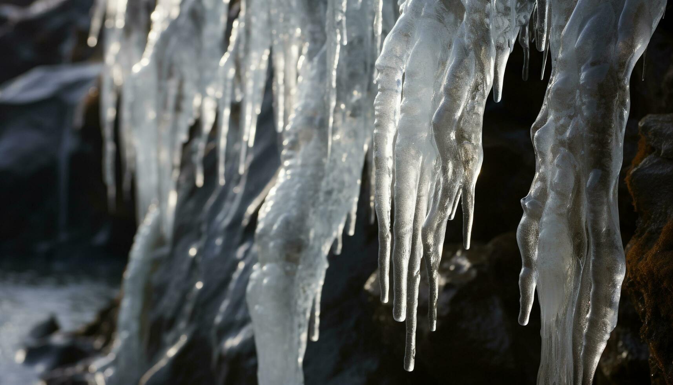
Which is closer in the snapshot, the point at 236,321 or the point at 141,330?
the point at 236,321

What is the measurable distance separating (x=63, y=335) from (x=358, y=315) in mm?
3996

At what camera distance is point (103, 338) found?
538 cm

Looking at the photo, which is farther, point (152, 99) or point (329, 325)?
point (152, 99)

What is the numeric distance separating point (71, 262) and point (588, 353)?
9403 mm

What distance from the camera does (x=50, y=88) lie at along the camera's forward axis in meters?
10.2

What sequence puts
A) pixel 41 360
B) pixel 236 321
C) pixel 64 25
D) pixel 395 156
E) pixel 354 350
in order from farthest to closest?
pixel 64 25 → pixel 41 360 → pixel 236 321 → pixel 354 350 → pixel 395 156

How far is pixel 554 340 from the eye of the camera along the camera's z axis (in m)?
1.47

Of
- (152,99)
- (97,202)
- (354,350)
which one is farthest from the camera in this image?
(97,202)

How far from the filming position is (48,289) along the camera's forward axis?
788 centimetres

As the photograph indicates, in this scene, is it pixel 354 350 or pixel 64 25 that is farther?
pixel 64 25

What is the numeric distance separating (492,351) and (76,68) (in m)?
10.3

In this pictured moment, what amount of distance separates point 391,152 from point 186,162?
374 cm

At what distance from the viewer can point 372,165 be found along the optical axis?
8.57 ft

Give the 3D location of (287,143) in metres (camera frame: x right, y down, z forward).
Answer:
(-0.19, -0.19, 2.50)

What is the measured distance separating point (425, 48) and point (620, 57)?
0.52 metres

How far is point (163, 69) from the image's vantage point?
4.03 meters

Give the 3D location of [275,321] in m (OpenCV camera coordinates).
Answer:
(-0.22, 0.46, 2.26)

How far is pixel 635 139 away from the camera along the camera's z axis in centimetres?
227

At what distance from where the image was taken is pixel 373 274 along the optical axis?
2.67 meters

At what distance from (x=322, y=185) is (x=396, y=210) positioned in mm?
806

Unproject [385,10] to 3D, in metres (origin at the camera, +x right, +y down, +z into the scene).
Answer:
(0.18, -0.69, 2.42)

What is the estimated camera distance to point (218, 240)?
12.7 ft
